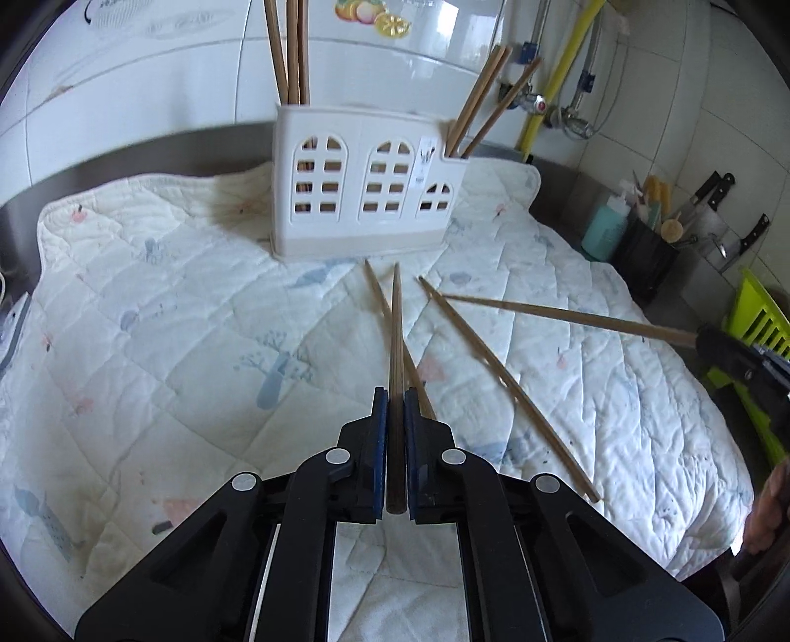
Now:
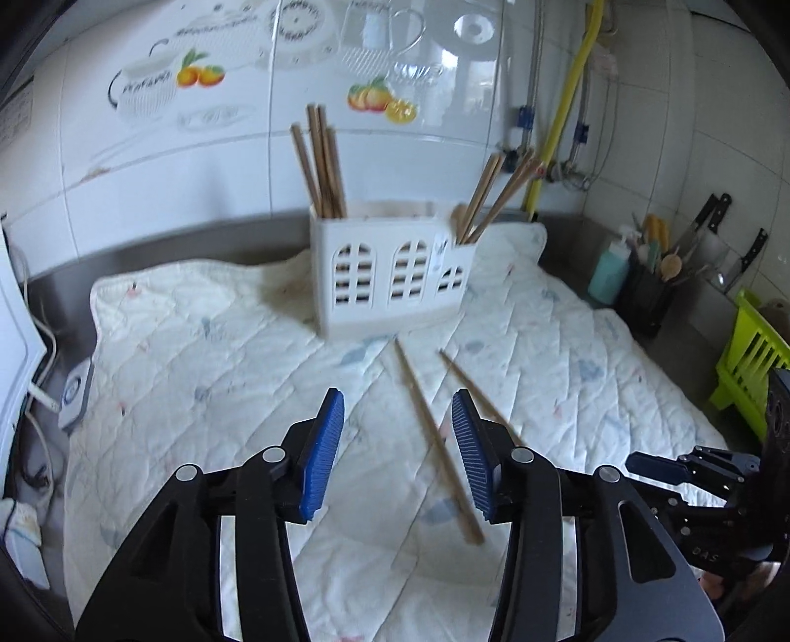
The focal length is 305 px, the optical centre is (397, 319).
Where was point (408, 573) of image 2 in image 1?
[372, 574]
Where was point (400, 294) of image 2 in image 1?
[374, 207]
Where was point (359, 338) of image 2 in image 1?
[321, 258]
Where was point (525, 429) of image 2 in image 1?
[525, 379]
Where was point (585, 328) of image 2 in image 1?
[583, 277]
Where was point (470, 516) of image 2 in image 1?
hidden
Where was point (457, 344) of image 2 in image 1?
[440, 274]
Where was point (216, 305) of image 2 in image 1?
[163, 227]
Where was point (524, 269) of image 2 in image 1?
[514, 212]
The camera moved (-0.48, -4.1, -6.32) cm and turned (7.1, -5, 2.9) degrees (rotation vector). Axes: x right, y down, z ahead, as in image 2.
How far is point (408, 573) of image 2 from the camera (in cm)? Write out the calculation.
Match in image 1: (372, 574)
Lens distortion: too large to triangulate
Estimated depth ≈ 15.5 cm
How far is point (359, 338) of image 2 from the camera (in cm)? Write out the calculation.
Match in image 1: (321, 258)
Lens distortion: small
Corrected for the turn = (321, 258) rotated by (-7.1, 5, -2.9) degrees = (348, 300)
Shift in y = 300 - 338 = -38 px
Pixels from centre = 300 - 319 = -19 px
Depth = (focal length · move down - pixels from centre · move ahead) / shift = (305 · (-4.1) - (-19) · (-6.32)) / (-38) = (-1250.5 - 120.08) / (-38) = -1370.58 / (-38) = 36.1 cm
